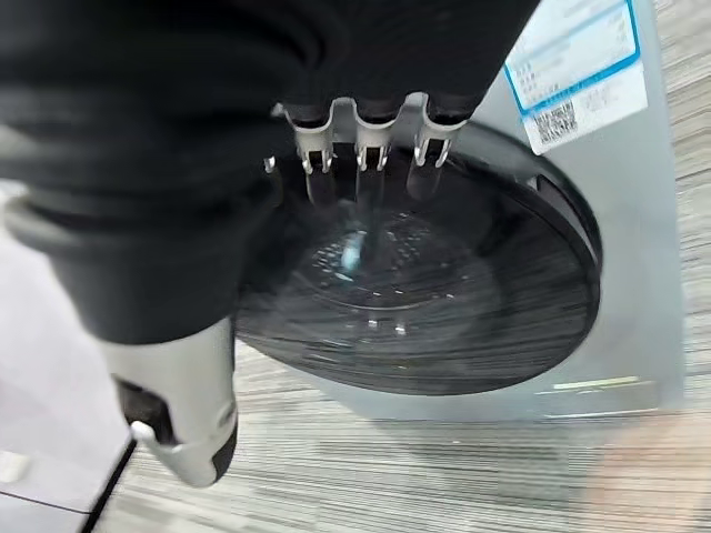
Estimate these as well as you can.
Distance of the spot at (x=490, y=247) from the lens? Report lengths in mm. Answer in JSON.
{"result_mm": 265}
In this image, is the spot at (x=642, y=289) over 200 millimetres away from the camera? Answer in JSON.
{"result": true}
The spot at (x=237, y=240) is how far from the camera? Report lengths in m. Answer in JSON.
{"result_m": 0.068}
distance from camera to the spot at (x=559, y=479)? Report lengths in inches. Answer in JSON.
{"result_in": 21.1}
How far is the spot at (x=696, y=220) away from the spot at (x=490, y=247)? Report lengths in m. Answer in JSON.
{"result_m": 0.601}
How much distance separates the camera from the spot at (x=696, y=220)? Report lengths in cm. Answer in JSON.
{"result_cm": 59.3}
